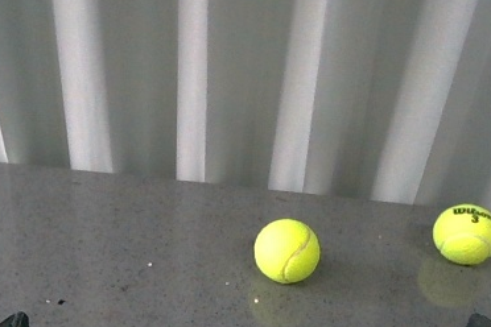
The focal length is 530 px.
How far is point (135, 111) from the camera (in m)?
0.712
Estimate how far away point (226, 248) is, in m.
0.605
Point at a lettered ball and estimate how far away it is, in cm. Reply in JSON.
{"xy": [467, 231], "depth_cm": 57.6}
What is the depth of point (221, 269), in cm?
57.1
